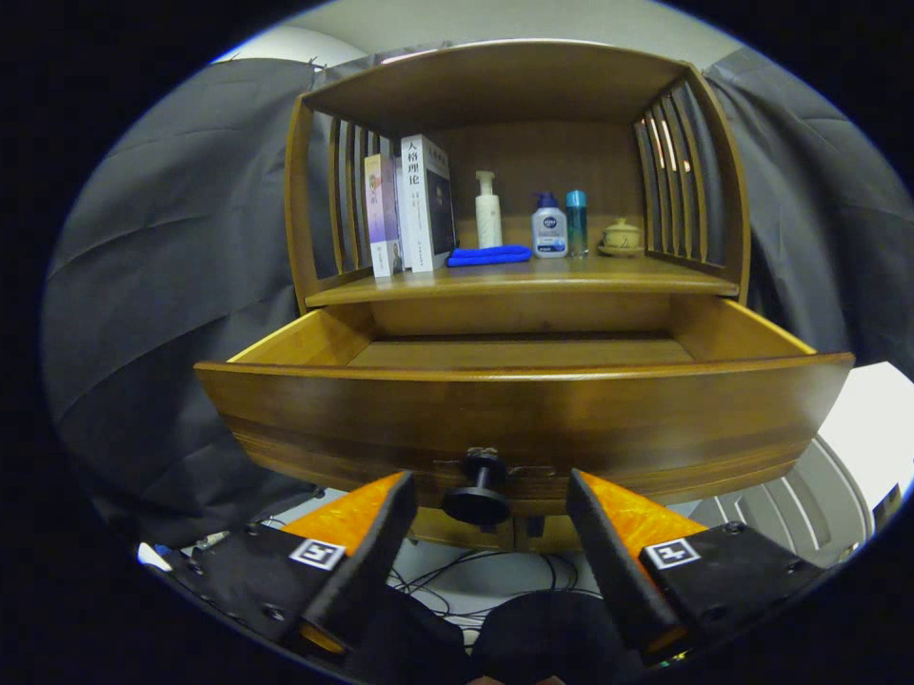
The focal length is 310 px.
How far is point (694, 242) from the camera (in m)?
0.364
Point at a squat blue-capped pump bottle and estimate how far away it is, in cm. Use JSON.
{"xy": [550, 227], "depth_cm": 49.1}
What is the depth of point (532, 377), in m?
0.144
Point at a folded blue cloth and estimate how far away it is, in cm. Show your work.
Position in the image: (489, 256)
Opposite edges: (447, 258), (532, 253)
Apparent size = sqrt((532 - 447)^2 + (258 - 253)^2) = 85 px
Actual size ≈ 13.7 cm
Distance from the camera = focal length * actual size / apparent size = 310 * 13.7 / 85 = 50.0 cm
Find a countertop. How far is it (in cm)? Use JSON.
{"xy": [528, 278], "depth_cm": 32.6}
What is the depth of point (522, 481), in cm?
17.9
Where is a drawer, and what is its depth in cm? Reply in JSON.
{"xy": [528, 418], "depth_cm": 15.5}
